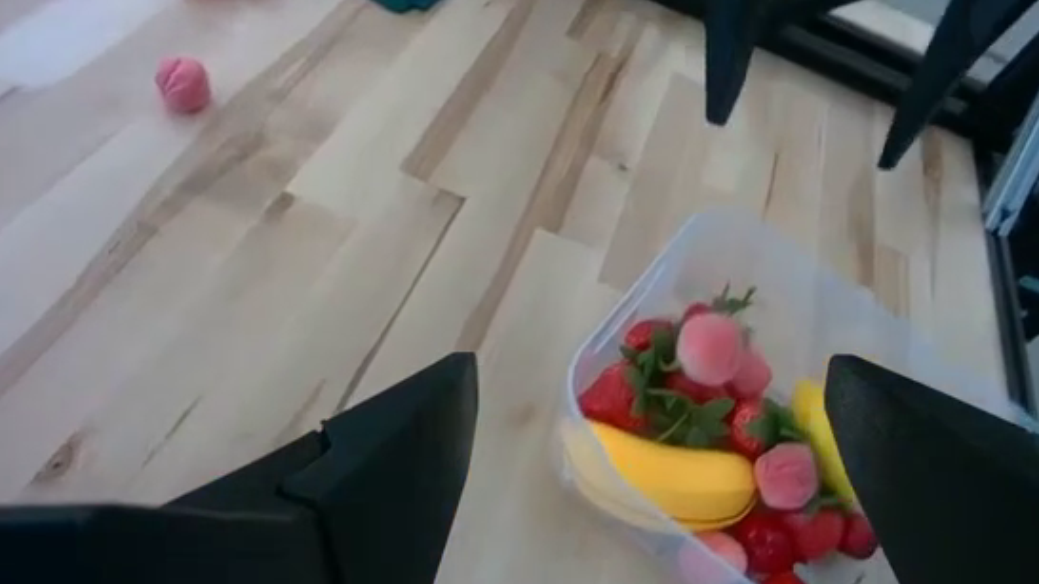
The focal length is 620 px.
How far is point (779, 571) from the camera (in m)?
0.263
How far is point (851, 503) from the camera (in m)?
0.289
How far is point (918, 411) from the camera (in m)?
0.081
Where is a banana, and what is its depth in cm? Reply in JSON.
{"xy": [634, 472], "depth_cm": 26.3}
